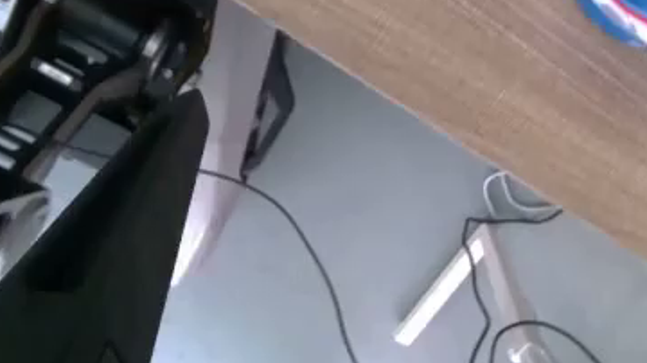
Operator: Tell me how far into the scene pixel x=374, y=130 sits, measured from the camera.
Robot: Looks like 1.186 m.
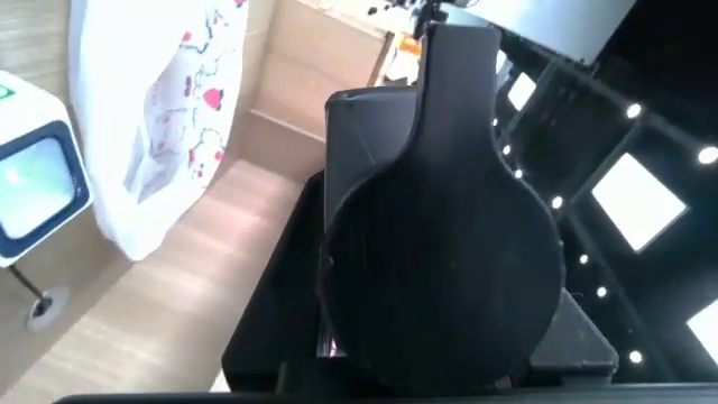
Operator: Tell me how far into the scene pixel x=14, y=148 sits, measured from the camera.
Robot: Looks like 0.235 m.
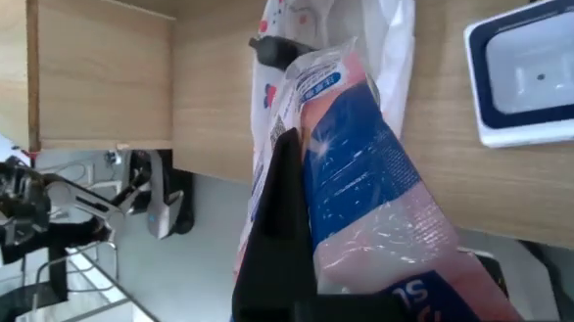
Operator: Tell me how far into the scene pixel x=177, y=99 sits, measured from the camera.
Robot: Looks like 0.665 m.
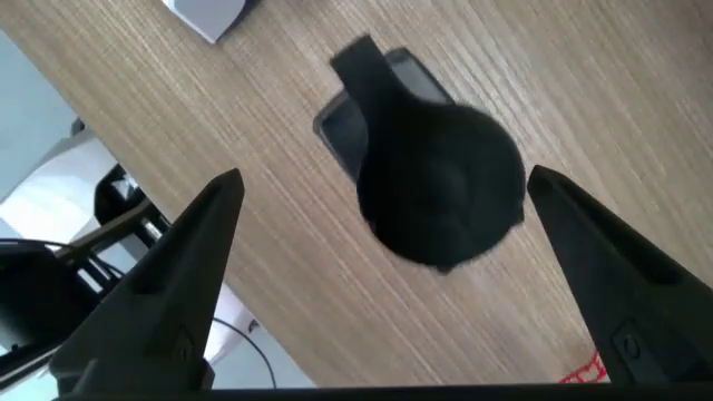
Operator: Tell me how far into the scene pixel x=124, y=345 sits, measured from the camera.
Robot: Looks like 0.064 m.
